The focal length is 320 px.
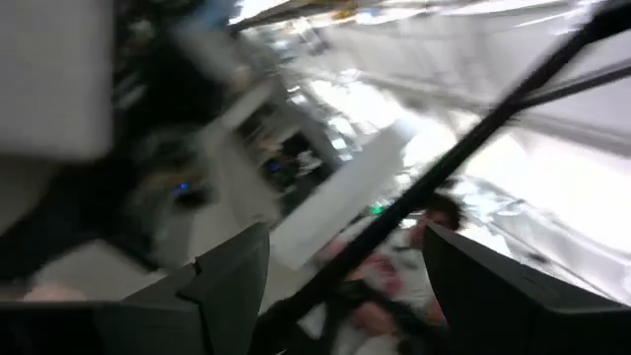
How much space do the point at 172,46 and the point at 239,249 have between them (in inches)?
8.02

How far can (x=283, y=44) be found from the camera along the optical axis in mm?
4759

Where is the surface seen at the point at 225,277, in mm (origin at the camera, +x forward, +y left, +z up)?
(68, 20, -21)

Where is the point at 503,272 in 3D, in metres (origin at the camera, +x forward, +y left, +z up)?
(0.069, -0.040, -0.020)

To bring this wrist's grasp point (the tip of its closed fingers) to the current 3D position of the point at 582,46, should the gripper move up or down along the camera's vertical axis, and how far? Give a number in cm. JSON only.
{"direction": "up", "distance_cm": 22.8}

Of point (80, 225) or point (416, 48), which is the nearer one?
point (80, 225)

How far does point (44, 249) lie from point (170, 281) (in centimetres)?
17.1

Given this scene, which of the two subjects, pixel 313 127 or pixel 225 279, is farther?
pixel 313 127

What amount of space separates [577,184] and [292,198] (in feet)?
11.176

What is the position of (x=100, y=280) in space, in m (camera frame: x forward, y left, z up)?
(0.661, 0.457, -0.209)

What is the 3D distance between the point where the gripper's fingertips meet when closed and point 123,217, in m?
0.170

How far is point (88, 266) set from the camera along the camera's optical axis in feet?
2.162

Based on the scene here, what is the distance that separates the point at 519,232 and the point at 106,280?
4144 millimetres

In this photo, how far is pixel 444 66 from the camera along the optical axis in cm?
307.9

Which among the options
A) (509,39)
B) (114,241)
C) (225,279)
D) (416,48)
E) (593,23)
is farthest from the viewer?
(416,48)

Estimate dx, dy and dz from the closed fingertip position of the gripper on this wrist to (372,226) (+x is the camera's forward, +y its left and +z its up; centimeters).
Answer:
(41.3, -7.8, -5.6)

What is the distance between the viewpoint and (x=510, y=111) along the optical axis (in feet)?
1.643

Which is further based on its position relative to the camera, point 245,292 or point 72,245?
point 72,245

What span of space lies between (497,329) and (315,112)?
498.3 cm

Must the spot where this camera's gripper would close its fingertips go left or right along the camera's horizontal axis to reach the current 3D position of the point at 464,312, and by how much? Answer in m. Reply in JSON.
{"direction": "right", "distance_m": 0.027}

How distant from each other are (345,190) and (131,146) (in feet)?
12.213

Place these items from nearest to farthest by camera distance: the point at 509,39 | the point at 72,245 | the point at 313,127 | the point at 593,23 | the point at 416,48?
the point at 72,245 < the point at 593,23 < the point at 509,39 < the point at 416,48 < the point at 313,127

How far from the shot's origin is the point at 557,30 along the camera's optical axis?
1908 mm

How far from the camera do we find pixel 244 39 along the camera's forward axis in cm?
476.1

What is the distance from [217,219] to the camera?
366.9 centimetres

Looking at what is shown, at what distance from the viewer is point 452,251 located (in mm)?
85

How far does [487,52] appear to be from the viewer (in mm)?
2527
